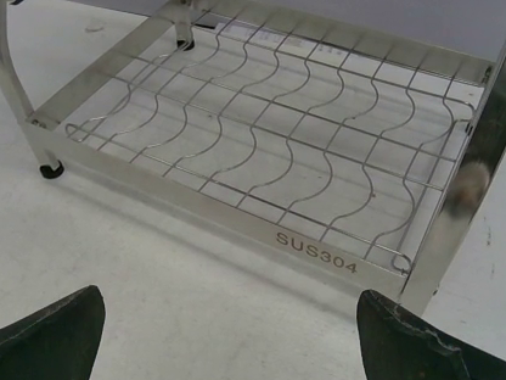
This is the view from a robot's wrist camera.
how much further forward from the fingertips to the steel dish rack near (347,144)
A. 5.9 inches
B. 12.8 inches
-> B
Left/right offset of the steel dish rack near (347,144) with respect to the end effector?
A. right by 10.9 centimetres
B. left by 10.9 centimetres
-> A
